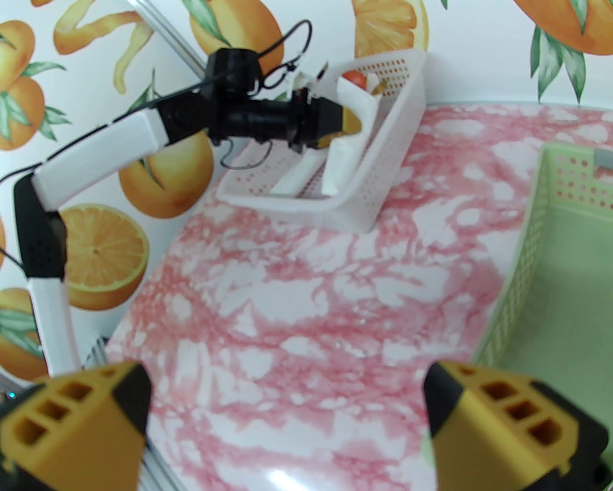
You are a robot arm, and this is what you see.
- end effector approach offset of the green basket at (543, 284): 12 cm
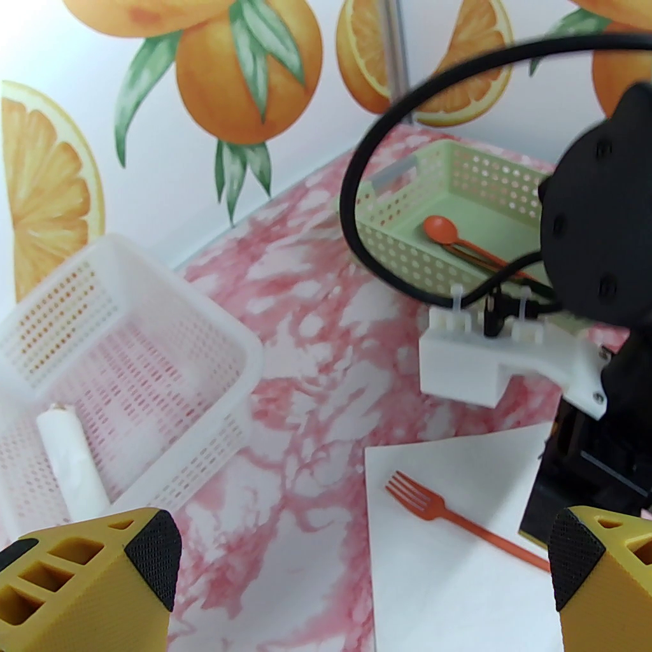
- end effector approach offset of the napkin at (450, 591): 8 cm
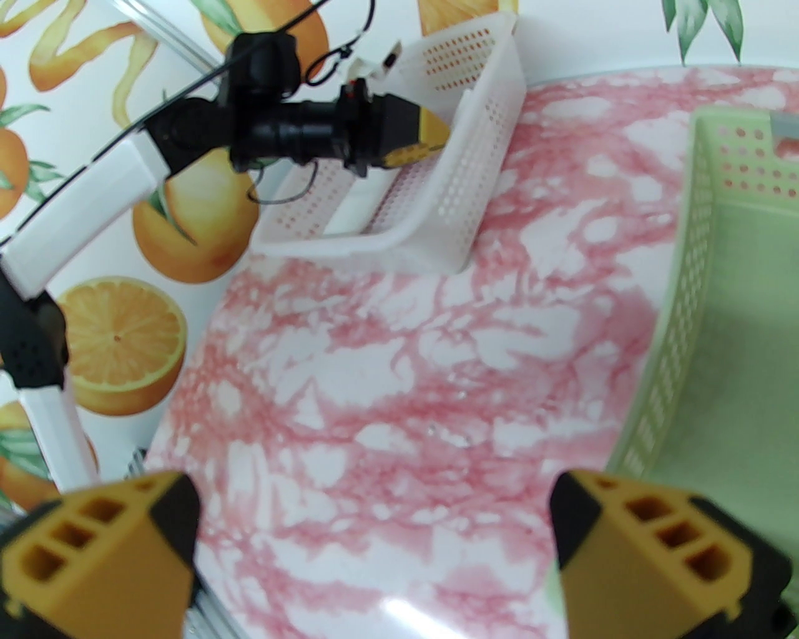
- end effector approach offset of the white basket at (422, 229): 23 cm
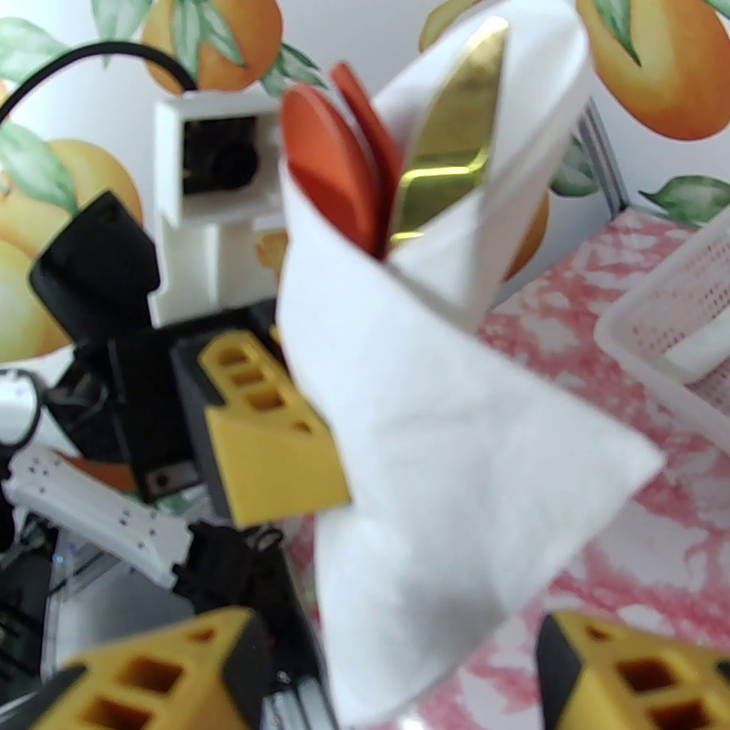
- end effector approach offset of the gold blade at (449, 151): 4 cm
